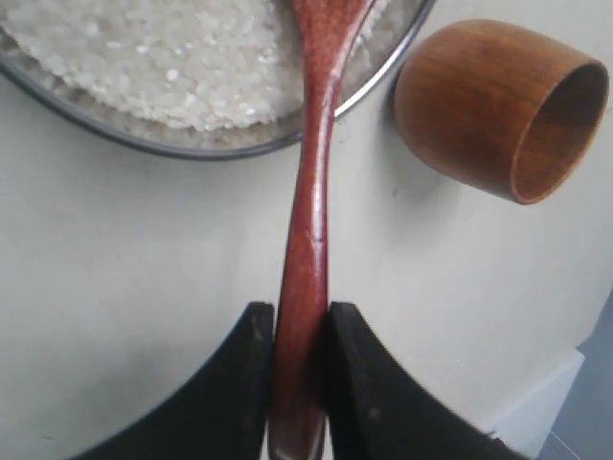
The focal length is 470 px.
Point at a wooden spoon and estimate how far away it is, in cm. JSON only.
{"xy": [329, 23], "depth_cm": 12.0}
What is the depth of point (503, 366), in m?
0.577
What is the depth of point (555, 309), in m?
0.572
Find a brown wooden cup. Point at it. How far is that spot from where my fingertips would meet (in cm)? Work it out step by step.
Where the fingertips would meet: pixel (303, 336), depth ≈ 12.0 cm
Brown wooden cup: pixel (499, 104), depth ≈ 19.1 cm
Forward = object depth - fingertip depth = 19.1 - 12.0 = 7.1 cm
Right of the fingertips ≈ 7.9 cm
Down from the fingertips ≈ -7.4 cm
Distance = √(forward² + right² + down²) = √(7.1² + 7.9² + (-7.4)²) = 12.9 cm
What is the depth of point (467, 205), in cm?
35.0
